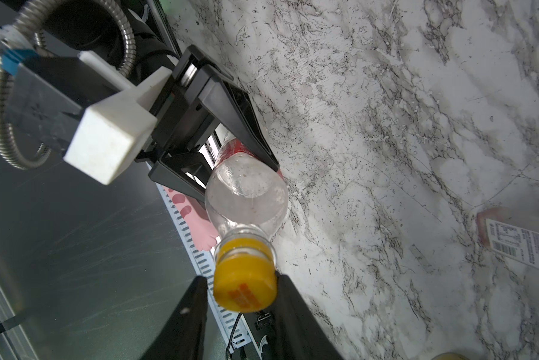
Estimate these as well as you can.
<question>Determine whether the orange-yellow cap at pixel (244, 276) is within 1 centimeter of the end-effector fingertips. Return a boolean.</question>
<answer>false</answer>
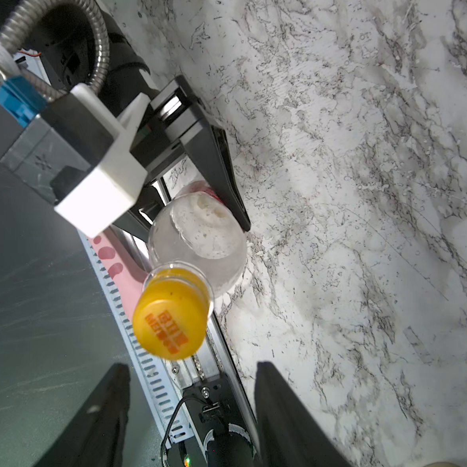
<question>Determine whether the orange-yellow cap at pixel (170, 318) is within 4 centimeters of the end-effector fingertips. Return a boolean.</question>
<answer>true</answer>
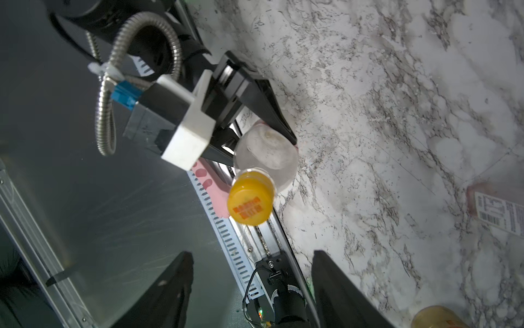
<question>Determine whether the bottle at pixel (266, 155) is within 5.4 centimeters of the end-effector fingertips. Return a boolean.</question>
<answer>false</answer>
